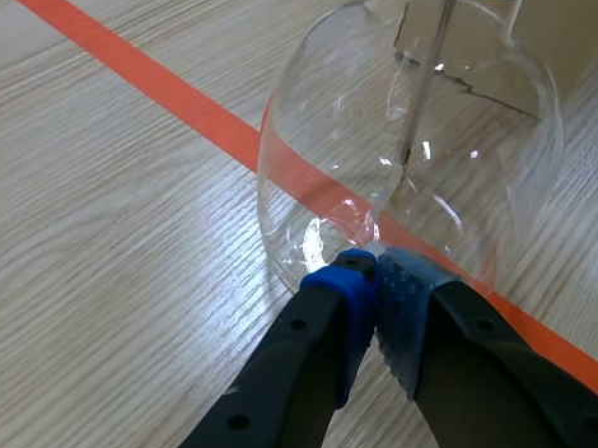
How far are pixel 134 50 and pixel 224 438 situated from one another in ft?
0.835

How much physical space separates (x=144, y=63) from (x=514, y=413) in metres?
0.253

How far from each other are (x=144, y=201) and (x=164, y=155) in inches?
1.05

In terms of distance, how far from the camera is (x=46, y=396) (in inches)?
6.51

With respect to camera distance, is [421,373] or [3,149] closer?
[421,373]

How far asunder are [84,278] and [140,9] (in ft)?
0.587

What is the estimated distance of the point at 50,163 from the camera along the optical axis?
0.741ft

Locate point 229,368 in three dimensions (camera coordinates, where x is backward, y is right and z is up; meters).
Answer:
(-0.171, -0.024, -0.050)

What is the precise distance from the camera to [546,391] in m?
0.069

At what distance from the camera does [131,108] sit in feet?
0.813

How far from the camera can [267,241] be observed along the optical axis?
0.200 metres

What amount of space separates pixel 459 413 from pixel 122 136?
0.650ft

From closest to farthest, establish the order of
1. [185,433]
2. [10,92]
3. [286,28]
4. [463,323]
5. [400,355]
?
[463,323] < [400,355] < [185,433] < [10,92] < [286,28]

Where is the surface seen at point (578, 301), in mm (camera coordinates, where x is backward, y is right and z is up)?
(-188, 111, -30)

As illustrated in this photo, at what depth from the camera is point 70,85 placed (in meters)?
0.257

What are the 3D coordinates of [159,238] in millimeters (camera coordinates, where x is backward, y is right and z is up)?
(-203, -55, -6)

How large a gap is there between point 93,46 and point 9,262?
0.445 ft

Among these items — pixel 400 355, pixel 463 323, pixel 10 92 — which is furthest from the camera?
pixel 10 92

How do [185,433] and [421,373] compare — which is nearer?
[421,373]

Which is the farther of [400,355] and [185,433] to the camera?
[185,433]

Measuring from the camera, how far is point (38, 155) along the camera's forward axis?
228 millimetres

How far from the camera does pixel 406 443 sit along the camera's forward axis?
0.512 ft

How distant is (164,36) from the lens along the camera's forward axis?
283 mm
